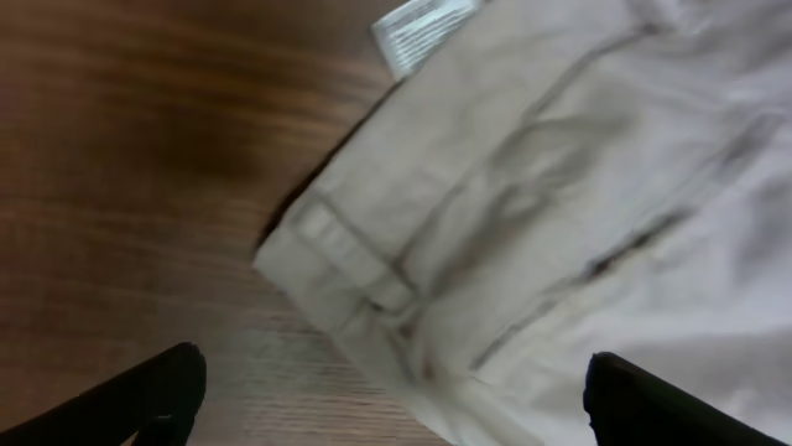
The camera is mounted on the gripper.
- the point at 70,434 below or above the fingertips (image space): below
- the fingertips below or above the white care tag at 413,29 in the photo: below
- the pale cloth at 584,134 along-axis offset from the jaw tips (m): 0.091
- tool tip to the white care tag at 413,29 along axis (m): 0.086
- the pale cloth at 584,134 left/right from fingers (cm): right 7.6
